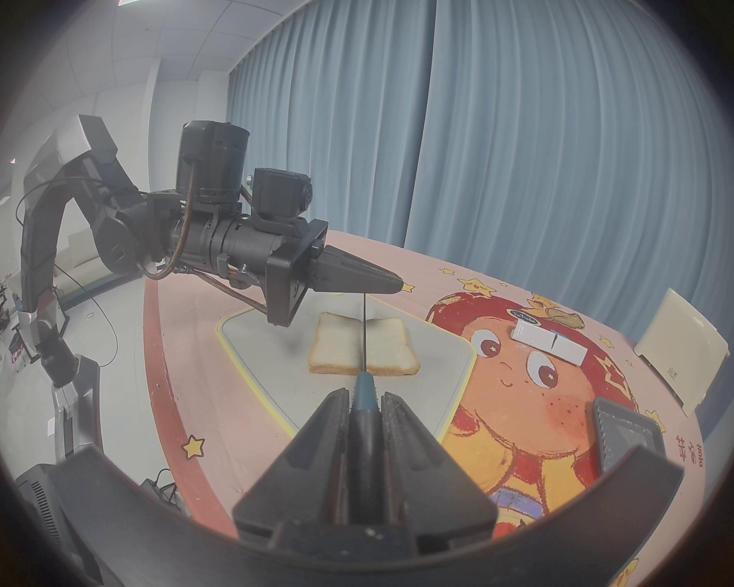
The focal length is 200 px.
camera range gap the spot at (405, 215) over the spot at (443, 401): 89.0cm
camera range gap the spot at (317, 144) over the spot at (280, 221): 108.3cm
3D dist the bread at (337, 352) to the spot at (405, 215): 102.0cm
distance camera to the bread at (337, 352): 17.4cm
